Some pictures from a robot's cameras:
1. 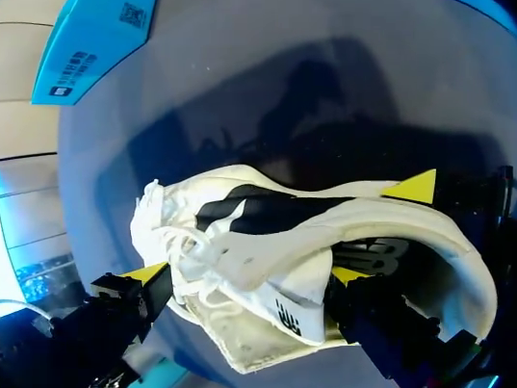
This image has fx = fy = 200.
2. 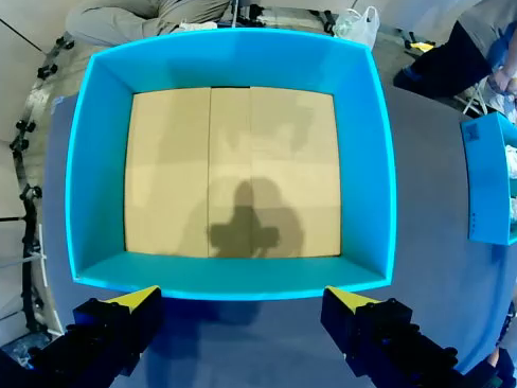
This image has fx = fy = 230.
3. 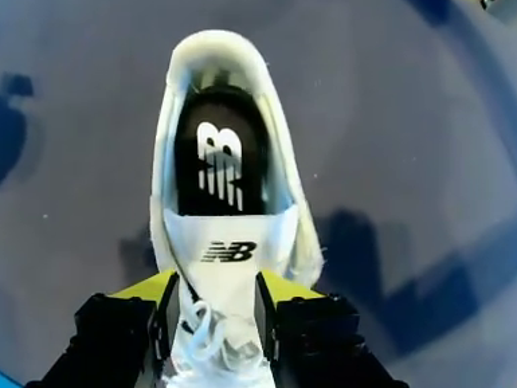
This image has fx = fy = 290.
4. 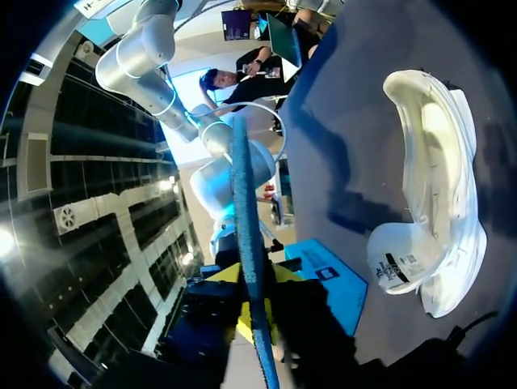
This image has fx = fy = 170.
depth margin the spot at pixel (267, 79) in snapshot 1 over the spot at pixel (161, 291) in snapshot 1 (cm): 8
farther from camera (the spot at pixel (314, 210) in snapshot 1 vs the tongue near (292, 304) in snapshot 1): spot at pixel (314, 210) in snapshot 1
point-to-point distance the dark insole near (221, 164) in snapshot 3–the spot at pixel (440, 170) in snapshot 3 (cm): 23
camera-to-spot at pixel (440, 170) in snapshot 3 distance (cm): 25
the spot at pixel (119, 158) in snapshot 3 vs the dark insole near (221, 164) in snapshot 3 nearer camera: dark insole near (221, 164) in snapshot 3
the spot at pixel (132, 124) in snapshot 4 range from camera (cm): 419
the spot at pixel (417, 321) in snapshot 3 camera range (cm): 25
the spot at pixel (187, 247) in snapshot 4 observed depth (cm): 685
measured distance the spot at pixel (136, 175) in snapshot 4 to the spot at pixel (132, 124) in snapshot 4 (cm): 176
